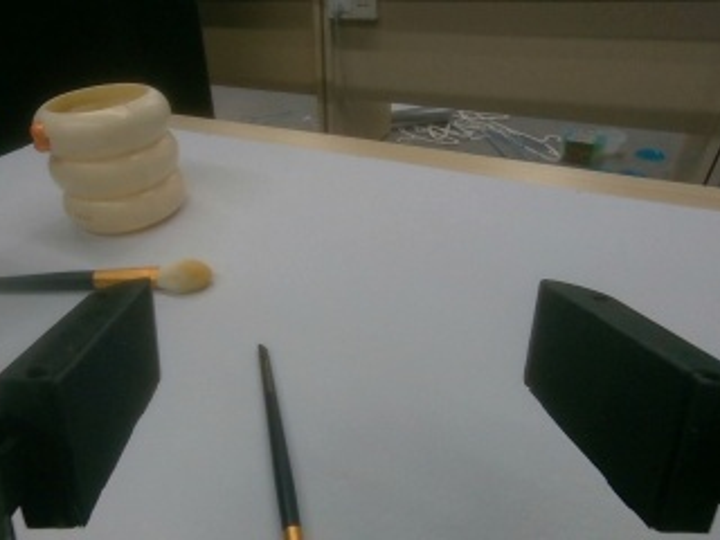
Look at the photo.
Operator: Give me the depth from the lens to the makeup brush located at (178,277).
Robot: 12.7 in
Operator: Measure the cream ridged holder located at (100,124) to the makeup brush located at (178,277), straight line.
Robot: 5.0 in
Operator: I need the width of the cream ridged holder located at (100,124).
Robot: 3.8 in
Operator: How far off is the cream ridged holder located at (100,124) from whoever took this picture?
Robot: 13.6 in
